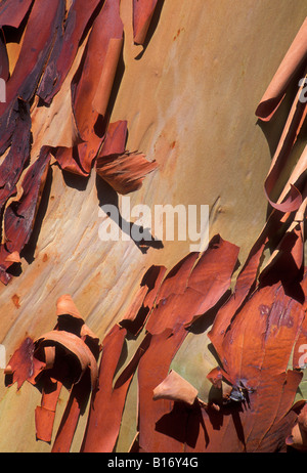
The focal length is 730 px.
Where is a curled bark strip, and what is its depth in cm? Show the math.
Location: (103, 398)
Edge pixels: (97, 452), (116, 325)
Size in pixels = sqrt((116 - 97)^2 + (452 - 325)^2) = 128 px
Physical size ≈ 8.5 cm
Distance from the camera = focal length * physical size / size in pixels = 730 * 8.5 / 128 = 48.5 cm
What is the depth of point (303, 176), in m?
0.484
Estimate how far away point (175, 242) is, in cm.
50.0
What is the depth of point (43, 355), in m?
0.494
